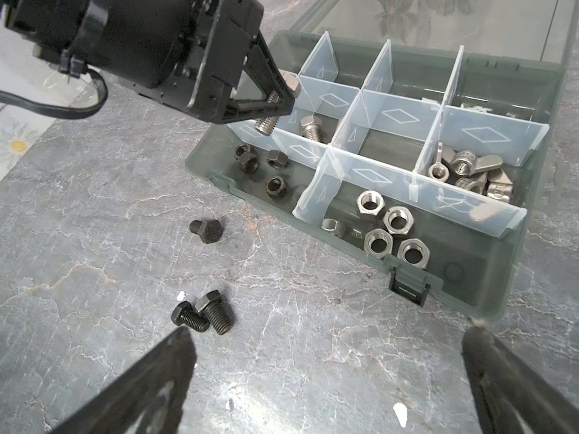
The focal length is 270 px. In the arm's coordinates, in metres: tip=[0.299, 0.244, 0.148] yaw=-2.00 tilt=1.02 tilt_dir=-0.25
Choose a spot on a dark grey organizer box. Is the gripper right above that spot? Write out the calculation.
Dark grey organizer box: pixel (415, 77)
Spot straight below the gripper: (376, 354)
Offset right in the image ≈ 0.067 m
Offset up in the image ≈ 0.241 m
Image right, in the arm's axes = (cos(yaw), sin(yaw)) = (cos(-2.00), sin(-2.00)) = (-0.416, -0.909)
Image up, in the arm's axes = (-sin(yaw), cos(yaw)) = (0.909, -0.416)
Move = offset right × image right + offset up × image up = 0.067 × (-0.416, -0.909) + 0.241 × (0.909, -0.416) = (0.191, -0.161) m
Target = tip + move = (0.299, 0.244) + (0.191, -0.161) = (0.490, 0.083) m
Length of the move = √(0.191² + (-0.161)²) = 0.250 m
Lined up (within 0.02 m)? 0.250 ≥ 0.02, so no
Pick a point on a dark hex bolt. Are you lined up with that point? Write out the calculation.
Dark hex bolt: pixel (209, 229)
Spot straight below the gripper: (376, 354)
Offset right in the image ≈ -0.159 m
Offset up in the image ≈ 0.104 m
Image right, in the arm's axes = (cos(yaw), sin(yaw)) = (cos(-2.00), sin(-2.00)) = (-0.416, -0.909)
Image up, in the arm's axes = (-sin(yaw), cos(yaw)) = (0.909, -0.416)
Move = offset right × image right + offset up × image up = -0.159 × (-0.416, -0.909) + 0.104 × (0.909, -0.416) = (0.161, 0.101) m
Target = tip + move = (0.299, 0.244) + (0.161, 0.101) = (0.460, 0.345) m
Length of the move = √(0.161² + 0.101²) = 0.190 m
Lined up (within 0.02 m)? 0.190 ≥ 0.02, so no
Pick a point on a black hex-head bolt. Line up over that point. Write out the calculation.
Black hex-head bolt: pixel (209, 306)
Spot straight below the gripper: (376, 354)
Offset right in the image ≈ -0.143 m
Offset up in the image ≈ 0.034 m
Image right, in the arm's axes = (cos(yaw), sin(yaw)) = (cos(-2.00), sin(-2.00)) = (-0.416, -0.909)
Image up, in the arm's axes = (-sin(yaw), cos(yaw)) = (0.909, -0.416)
Move = offset right × image right + offset up × image up = -0.143 × (-0.416, -0.909) + 0.034 × (0.909, -0.416) = (0.090, 0.116) m
Target = tip + move = (0.299, 0.244) + (0.090, 0.116) = (0.389, 0.360) m
Length of the move = √(0.090² + 0.116²) = 0.147 m
Already lined up (within 0.02 m)? 0.147 ≥ 0.02, so no
